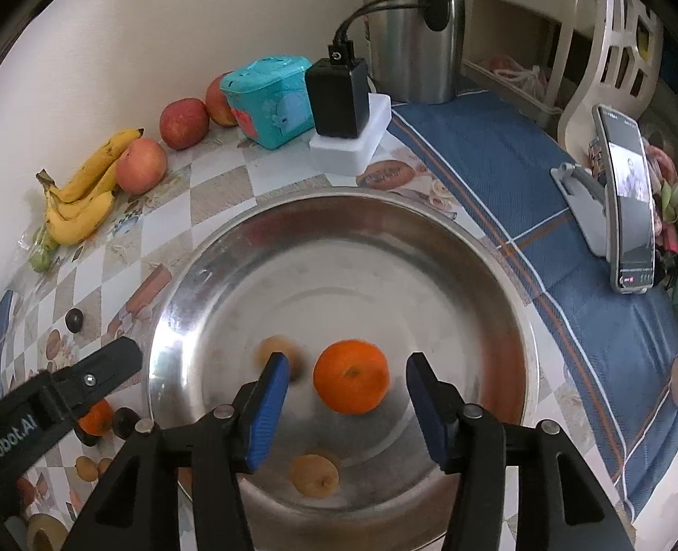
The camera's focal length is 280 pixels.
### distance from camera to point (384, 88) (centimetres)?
29.1 centimetres

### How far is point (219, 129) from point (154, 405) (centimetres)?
34.1 centimetres

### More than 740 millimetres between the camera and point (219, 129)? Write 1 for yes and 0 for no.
0

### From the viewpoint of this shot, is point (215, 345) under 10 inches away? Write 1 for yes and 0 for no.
1

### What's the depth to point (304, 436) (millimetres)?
141 millimetres

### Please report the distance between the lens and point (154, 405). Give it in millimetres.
129 millimetres

